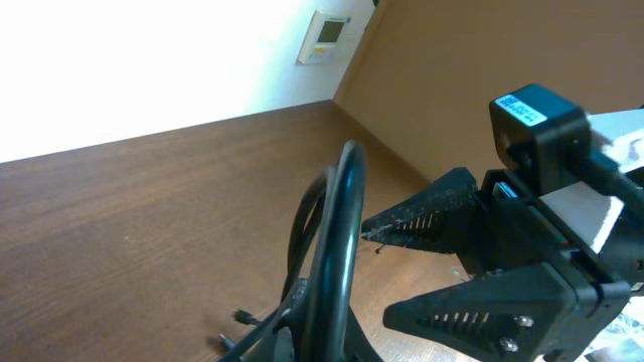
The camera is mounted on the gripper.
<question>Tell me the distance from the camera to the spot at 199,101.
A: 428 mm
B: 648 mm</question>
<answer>B: 648 mm</answer>
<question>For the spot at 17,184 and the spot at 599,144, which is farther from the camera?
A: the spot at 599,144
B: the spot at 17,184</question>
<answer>B: the spot at 17,184</answer>
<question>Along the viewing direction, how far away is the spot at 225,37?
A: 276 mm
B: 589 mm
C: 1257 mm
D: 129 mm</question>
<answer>B: 589 mm</answer>
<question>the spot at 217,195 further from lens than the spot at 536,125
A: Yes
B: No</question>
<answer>A: Yes</answer>
